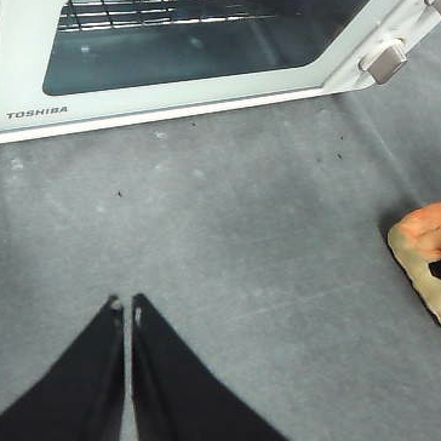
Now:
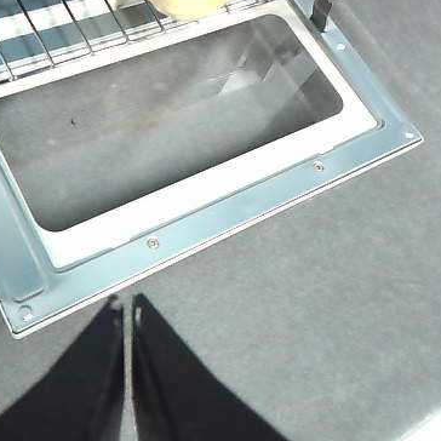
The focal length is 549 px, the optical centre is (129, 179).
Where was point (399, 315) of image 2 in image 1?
[390, 414]
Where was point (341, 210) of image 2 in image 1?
[347, 308]
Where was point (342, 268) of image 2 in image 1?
[343, 362]
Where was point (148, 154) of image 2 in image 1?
[182, 232]
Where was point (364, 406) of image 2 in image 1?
out of view
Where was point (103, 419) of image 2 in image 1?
on the gripper
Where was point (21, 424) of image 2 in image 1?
on the gripper
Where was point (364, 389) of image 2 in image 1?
out of view
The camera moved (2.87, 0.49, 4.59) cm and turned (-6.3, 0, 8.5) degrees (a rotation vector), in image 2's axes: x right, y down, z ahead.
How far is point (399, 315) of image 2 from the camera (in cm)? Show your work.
Match in image 1: (390, 414)
Lens distortion: small
With the camera's turn undone = (390, 414) rotated by (6.3, 0, -8.5) degrees = (407, 307)
Parallax in x = 407 - 399 = 8 px, too small to triangulate
Depth ~ 35.4 cm
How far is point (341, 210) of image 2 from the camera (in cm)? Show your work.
Match in image 1: (347, 308)
Lens distortion: small
With the camera's turn undone = (347, 308) rotated by (6.3, 0, -8.5) degrees = (355, 213)
Parallax in x = 355 - 341 = 14 px
Pixels from centre = 355 - 129 = 226 px
Depth = (focal length * move right - pixels from centre * move ahead) / parallax = (549 * 2.87 - 226 * 4.59) / 14 = (1575.63 - 1037.34) / 14 = 538.29 / 14 = 38.4 cm
